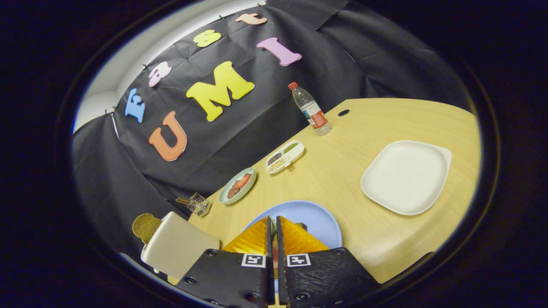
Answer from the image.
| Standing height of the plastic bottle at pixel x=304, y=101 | 22.2 centimetres. |
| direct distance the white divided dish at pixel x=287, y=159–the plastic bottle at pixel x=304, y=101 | 23.4 centimetres. |
